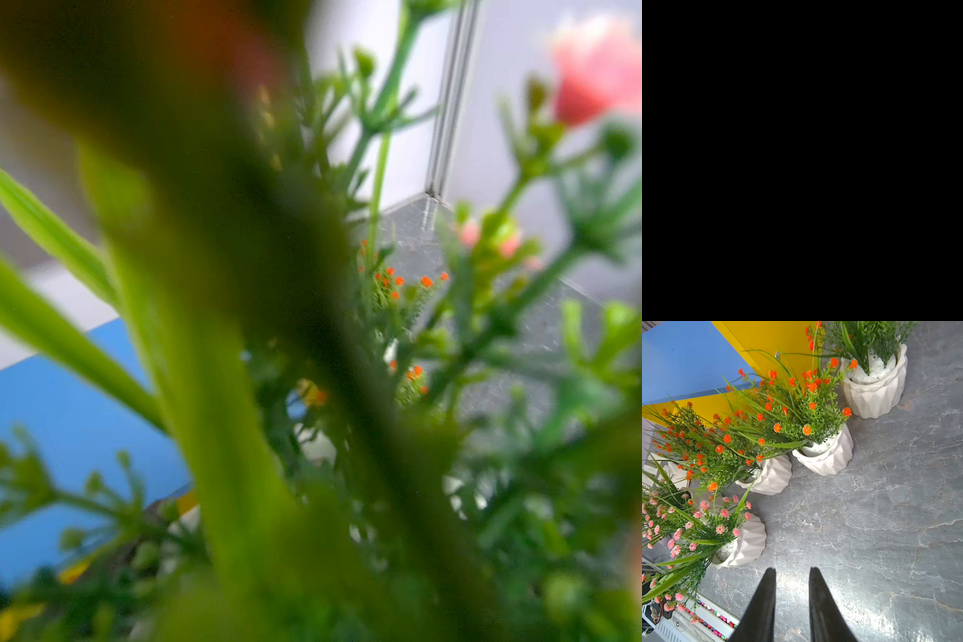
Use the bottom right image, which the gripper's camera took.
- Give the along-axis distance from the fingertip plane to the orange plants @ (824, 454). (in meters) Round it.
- Around 0.17 m to go.
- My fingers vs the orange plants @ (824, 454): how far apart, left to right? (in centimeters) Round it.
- 5 cm right.
